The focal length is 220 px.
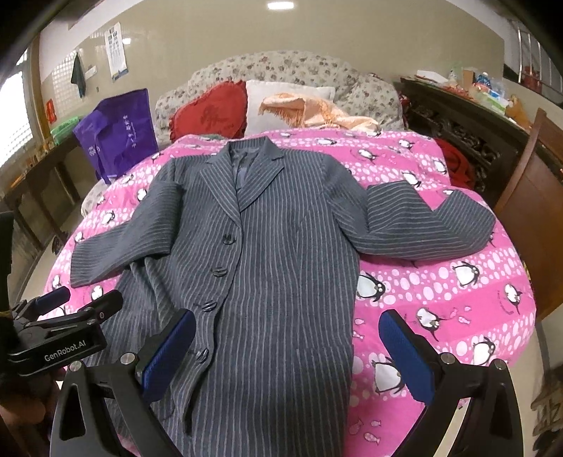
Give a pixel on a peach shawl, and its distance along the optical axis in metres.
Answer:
[317,111], 0.765 metres

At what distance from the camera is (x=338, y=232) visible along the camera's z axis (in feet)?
1.143

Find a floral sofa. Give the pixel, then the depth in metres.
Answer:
(282, 72), 0.863 metres

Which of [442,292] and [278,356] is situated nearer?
[278,356]

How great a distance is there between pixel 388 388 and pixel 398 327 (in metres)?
0.187

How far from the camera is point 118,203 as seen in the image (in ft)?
1.494

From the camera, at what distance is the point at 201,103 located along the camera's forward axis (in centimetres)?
85.4

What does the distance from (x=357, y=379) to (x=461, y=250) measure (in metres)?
0.269

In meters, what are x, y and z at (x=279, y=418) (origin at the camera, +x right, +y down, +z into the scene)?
(-0.003, 0.185, 0.154)

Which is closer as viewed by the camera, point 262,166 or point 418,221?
point 418,221

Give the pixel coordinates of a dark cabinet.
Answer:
(465,115)

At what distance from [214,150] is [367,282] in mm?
508

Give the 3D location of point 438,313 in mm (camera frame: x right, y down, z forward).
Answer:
(234, 120, 244)

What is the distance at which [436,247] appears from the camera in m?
0.279

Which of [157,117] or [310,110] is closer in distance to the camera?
[310,110]

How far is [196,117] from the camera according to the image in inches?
34.07

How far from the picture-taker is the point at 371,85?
0.869 metres

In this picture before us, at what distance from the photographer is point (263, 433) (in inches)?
5.54

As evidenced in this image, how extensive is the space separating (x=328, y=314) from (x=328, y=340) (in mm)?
37

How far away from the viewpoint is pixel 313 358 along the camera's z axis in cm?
20.6
